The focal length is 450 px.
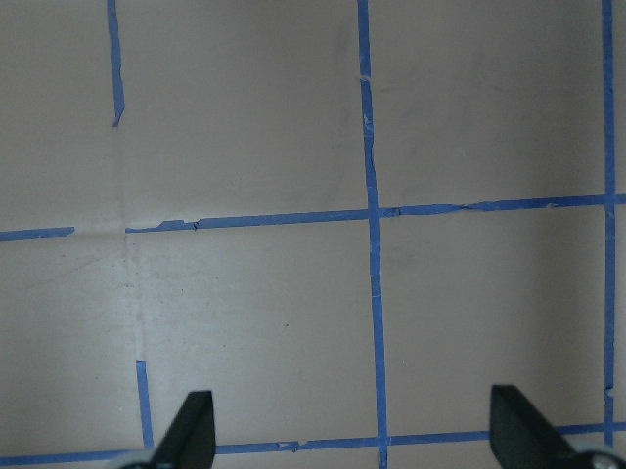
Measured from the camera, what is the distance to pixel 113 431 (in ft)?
1.570

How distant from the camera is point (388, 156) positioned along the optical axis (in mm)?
451

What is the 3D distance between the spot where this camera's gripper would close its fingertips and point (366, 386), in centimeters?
33.1

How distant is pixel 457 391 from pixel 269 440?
20.3cm

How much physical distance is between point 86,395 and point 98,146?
259mm

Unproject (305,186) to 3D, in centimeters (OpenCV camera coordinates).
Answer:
(-0.9, -4.8, 45.4)

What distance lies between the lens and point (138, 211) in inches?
18.01

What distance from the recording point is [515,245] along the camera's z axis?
0.459m

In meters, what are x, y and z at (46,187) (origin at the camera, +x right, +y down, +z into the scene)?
(-0.269, -0.048, 0.455)

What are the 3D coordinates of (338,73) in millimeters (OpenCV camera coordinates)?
(23, -157, 444)

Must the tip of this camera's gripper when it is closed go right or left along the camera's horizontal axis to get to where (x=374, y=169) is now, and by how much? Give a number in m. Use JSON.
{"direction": "right", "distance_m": 0.047}

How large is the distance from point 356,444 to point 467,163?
12.27 inches

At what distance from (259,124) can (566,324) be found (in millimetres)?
373

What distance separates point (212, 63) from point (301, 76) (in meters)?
0.088

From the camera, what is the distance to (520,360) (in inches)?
18.49

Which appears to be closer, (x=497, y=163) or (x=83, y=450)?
(x=497, y=163)

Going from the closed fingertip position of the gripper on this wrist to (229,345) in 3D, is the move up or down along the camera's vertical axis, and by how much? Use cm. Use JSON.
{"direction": "down", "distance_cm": 5.7}

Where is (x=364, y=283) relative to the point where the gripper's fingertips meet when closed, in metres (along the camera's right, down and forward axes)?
(0.038, -0.007, 0.303)

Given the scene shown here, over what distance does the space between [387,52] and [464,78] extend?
0.079 meters

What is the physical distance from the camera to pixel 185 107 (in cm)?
44.8

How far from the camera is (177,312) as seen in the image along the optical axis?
0.467 metres

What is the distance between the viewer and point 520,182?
1.486ft

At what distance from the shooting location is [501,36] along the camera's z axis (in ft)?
1.444
